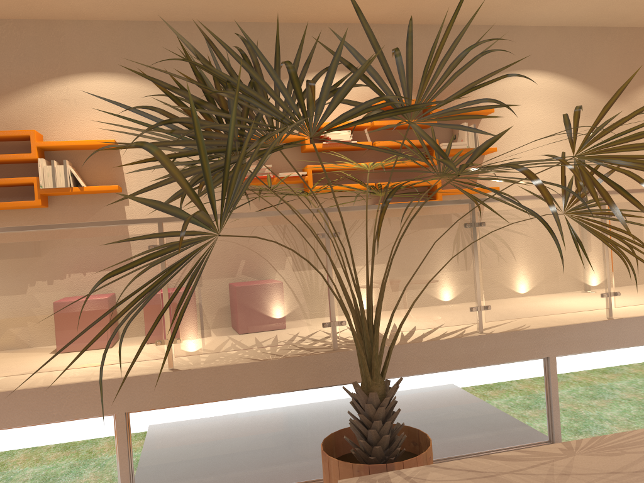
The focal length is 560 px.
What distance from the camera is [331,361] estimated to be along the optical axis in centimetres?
344

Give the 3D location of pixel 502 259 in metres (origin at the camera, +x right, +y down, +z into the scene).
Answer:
(1.21, 0.12, 3.73)

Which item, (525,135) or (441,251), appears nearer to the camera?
(441,251)

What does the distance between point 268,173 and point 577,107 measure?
2552 mm

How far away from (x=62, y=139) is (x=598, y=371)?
4.41m

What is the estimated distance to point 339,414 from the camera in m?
3.49

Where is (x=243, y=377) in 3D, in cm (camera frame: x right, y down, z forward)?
(-47, 81, 332)

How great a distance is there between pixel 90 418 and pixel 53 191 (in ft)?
6.24

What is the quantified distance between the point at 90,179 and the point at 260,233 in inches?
76.1

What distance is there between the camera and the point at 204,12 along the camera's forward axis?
178 inches

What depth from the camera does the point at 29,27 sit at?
14.5 ft

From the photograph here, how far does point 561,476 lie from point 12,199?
166 inches

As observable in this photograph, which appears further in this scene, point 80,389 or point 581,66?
point 581,66

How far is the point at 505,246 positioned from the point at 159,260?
270cm

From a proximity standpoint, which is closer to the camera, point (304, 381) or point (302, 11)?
point (304, 381)

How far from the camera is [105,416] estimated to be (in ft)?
10.5

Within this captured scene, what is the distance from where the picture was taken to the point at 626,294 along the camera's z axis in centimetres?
394

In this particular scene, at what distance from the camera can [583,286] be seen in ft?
12.7

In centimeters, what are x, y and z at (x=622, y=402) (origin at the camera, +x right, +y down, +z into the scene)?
(212, 114, 394)

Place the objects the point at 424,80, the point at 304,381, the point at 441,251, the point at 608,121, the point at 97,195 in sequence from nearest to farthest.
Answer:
the point at 424,80
the point at 608,121
the point at 304,381
the point at 441,251
the point at 97,195

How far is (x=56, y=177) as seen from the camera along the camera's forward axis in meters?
4.23

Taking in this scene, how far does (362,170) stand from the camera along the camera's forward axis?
16.3 ft

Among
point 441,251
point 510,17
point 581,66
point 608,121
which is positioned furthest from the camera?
point 581,66
